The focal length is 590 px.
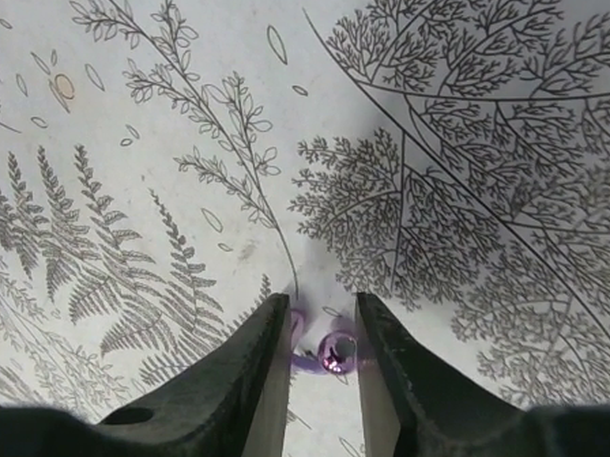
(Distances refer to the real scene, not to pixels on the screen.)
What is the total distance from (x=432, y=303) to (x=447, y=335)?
0.010 meters

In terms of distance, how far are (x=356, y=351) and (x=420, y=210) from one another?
0.171 ft

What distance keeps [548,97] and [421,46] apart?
0.087 feet

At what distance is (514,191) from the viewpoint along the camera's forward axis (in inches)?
4.86

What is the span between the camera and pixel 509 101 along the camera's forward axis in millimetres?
114

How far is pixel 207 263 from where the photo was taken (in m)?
0.185

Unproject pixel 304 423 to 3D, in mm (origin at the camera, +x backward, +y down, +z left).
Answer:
(-204, 68, 0)

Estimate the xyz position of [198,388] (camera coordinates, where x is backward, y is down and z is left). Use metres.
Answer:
(-0.086, 0.023, 0.015)

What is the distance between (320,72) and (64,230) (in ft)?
0.417

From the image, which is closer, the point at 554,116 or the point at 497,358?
the point at 554,116

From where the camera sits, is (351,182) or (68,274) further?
(68,274)

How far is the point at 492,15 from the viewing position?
10.8 centimetres

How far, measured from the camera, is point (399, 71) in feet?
0.402

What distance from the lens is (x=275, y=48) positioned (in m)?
0.134

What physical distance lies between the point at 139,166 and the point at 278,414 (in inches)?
3.56

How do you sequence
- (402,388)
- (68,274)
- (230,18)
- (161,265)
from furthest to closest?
1. (68,274)
2. (161,265)
3. (230,18)
4. (402,388)

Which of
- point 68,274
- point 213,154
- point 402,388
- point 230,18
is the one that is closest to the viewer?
point 402,388

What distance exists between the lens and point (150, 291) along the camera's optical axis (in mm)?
208

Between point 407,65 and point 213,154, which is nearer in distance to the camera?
point 407,65

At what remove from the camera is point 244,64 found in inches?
5.54

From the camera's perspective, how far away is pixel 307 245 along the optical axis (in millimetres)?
160

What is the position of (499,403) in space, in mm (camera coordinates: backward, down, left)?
(-79, 24, -26)

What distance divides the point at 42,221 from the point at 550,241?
0.176 meters
